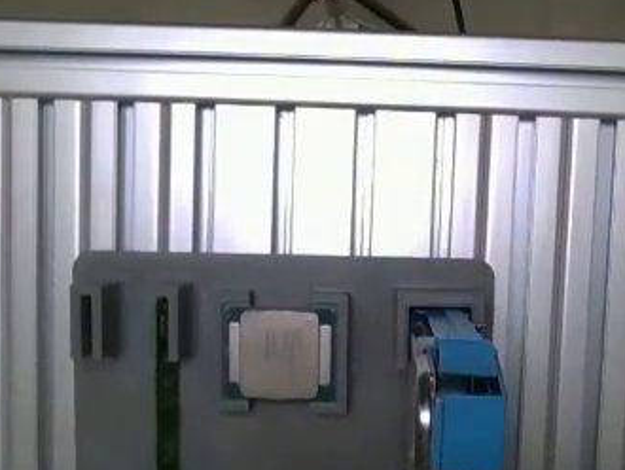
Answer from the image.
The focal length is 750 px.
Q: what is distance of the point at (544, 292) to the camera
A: Roughly 36.2 centimetres from the viewpoint.
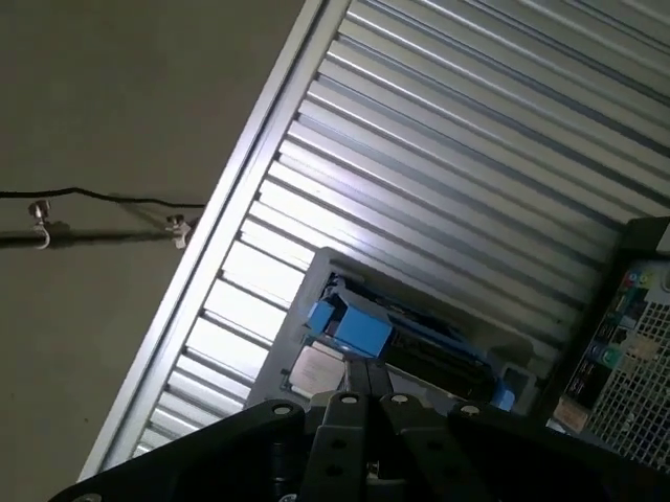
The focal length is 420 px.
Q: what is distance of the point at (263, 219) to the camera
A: Roughly 37.6 centimetres from the viewpoint.
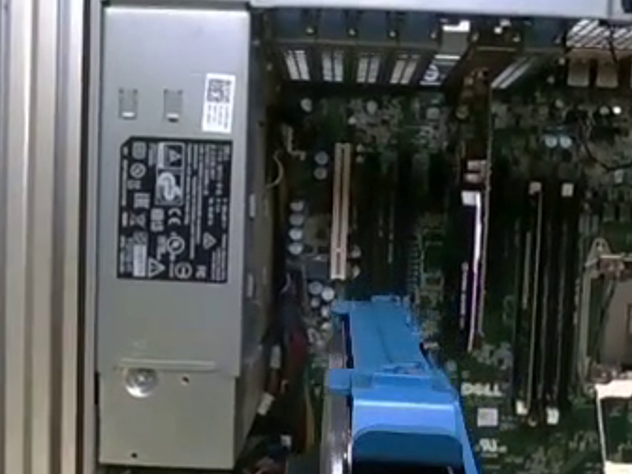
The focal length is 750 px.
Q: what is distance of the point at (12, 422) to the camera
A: Roughly 51.0 centimetres from the viewpoint.
